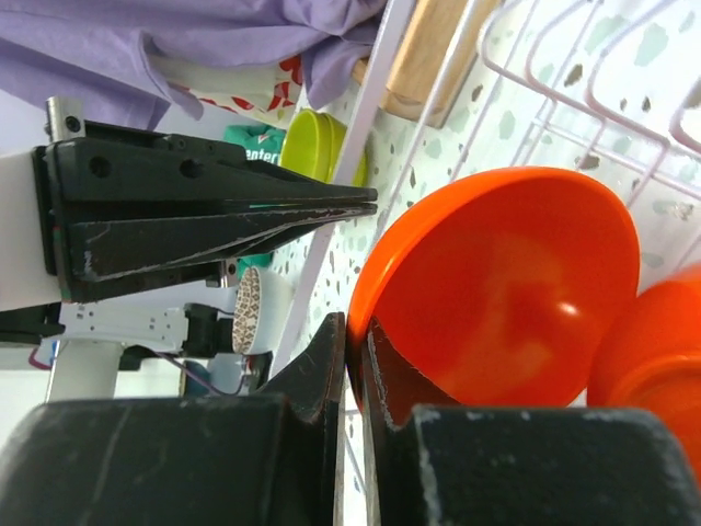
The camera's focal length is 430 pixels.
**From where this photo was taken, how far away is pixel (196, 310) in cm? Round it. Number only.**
70

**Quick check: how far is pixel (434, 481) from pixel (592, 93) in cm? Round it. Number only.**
25

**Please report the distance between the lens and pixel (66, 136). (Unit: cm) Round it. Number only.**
16

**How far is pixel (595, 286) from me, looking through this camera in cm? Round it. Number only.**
17

